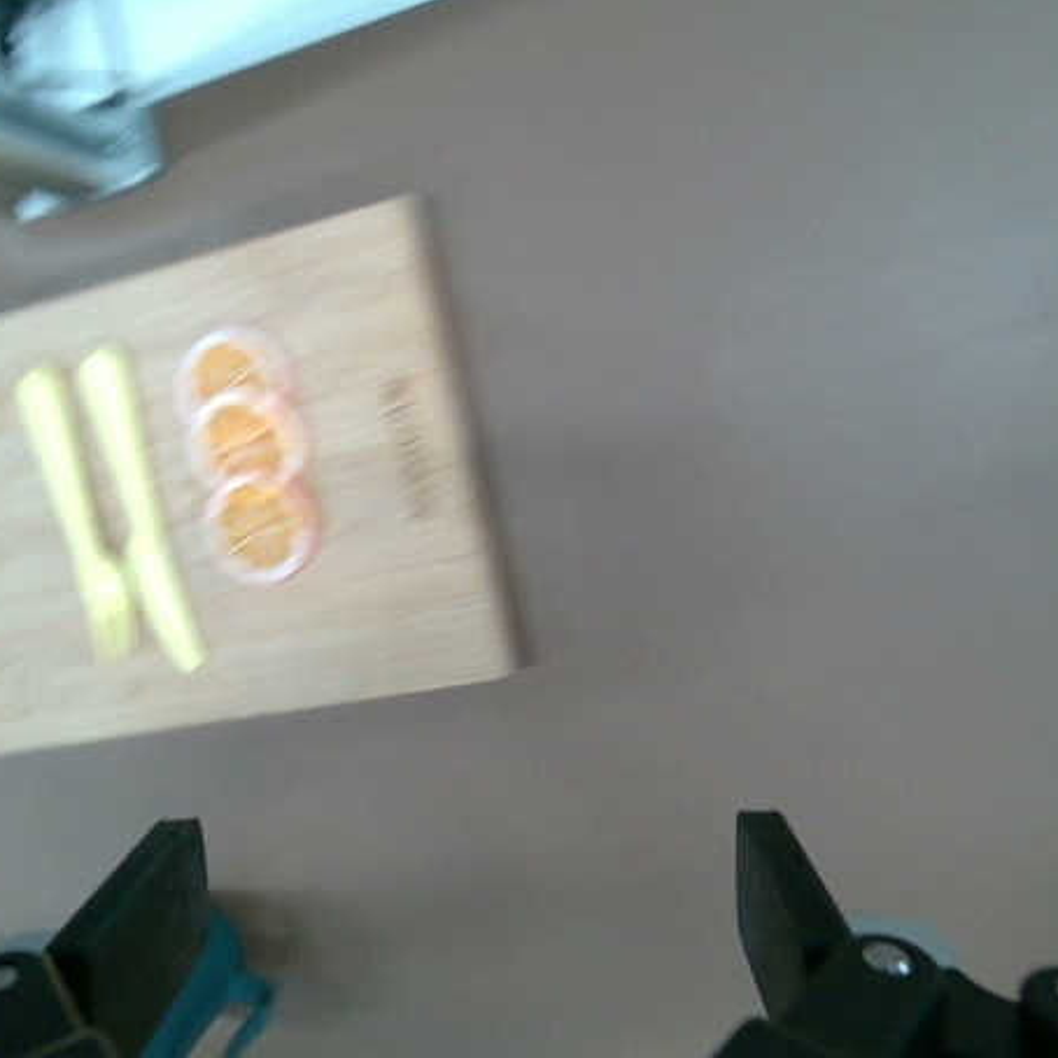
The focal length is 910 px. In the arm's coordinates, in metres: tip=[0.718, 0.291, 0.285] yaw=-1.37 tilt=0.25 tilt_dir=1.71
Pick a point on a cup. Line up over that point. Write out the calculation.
Cup: at (229, 1000)
Spot straight below the gripper: (646, 567)
Gap right in the picture ≈ -0.224 m
Gap up in the picture ≈ -0.240 m
Picture right, in the arm's axes = (cos(yaw), sin(yaw)) = (cos(-1.37), sin(-1.37)) = (0.199, -0.980)
Picture up, in the arm's axes = (-sin(yaw), cos(yaw)) = (0.980, 0.199)
Move = gap right · picture right + gap up · picture up = -0.224 · (0.199, -0.980) + (-0.240) · (0.980, 0.199) = (-0.280, 0.172) m
Goal = tip + move = (0.718, 0.291) + (-0.280, 0.172) = (0.438, 0.463) m
Length of the move = √((-0.280)² + 0.172²) = 0.329 m
Already lined up (within 0.02 m)? 0.329 ≥ 0.02, so no
